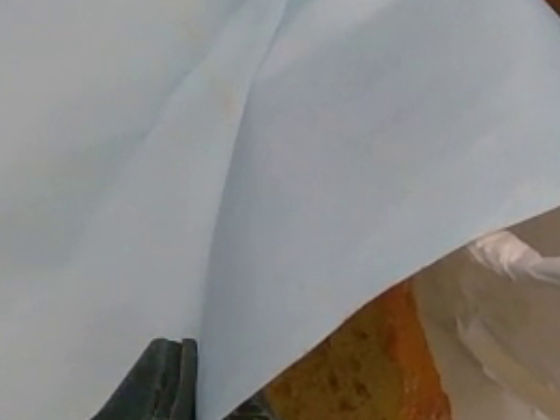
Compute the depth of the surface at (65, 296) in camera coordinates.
Looks like 0.214 m.
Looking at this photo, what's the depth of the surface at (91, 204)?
Somewhere near 0.215 m.
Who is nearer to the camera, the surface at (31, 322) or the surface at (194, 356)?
The surface at (194, 356).
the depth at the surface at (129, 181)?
The camera is 0.212 m from the surface at (129, 181).
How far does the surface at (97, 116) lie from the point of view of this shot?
I'd estimate 0.217 m.
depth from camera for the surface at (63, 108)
0.220 m, roughly.
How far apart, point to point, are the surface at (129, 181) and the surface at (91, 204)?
0.011 m or so.
